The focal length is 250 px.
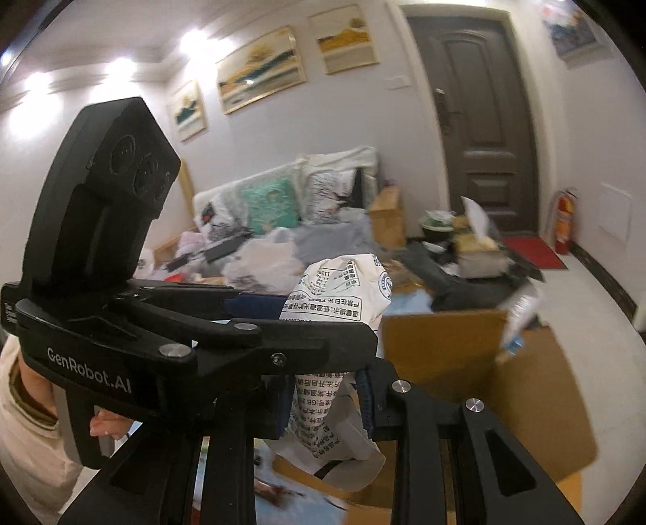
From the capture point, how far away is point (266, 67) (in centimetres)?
143.5

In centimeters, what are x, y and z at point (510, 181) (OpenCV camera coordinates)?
(153.7, -77.2, 149.2)

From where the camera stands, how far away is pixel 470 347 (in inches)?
8.05

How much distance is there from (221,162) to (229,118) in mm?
433

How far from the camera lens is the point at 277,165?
1.85 m

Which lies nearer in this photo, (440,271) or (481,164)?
(440,271)

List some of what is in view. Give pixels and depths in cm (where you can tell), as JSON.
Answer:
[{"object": "fire extinguisher", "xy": [565, 222]}, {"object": "box", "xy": [464, 343], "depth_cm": 20.4}, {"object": "door", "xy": [479, 121], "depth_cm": 136.0}]

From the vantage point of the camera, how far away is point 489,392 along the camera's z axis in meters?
0.21

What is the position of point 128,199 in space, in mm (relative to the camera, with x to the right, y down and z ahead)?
(-72, -29, 69)

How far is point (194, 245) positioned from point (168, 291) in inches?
82.68

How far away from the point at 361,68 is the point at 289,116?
667mm

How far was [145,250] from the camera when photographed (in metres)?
1.69

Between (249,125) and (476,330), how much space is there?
7.099 feet

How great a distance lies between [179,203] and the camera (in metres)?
2.16

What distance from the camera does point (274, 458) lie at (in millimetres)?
269

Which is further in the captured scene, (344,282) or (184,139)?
(184,139)

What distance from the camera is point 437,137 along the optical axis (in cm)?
139.4

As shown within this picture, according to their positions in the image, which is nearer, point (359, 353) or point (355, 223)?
point (359, 353)
